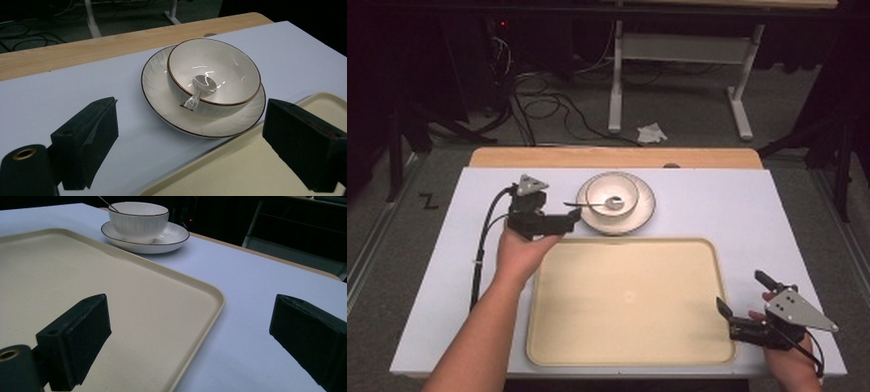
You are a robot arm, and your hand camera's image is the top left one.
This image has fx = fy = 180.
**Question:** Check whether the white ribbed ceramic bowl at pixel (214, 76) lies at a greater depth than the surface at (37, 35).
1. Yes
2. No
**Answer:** 2

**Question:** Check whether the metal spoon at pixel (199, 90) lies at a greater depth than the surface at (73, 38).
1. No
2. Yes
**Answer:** 1

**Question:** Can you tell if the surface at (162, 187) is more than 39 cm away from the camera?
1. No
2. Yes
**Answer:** 1

